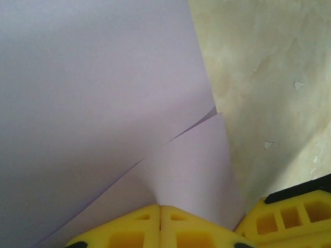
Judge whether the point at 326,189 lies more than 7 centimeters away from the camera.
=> yes
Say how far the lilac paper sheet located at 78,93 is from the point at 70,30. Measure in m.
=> 0.018 meters
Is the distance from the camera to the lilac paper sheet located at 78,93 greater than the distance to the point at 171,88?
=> no
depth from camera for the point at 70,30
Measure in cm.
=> 7.0 centimeters
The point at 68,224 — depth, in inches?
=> 2.9 inches
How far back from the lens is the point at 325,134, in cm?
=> 20.8 centimeters
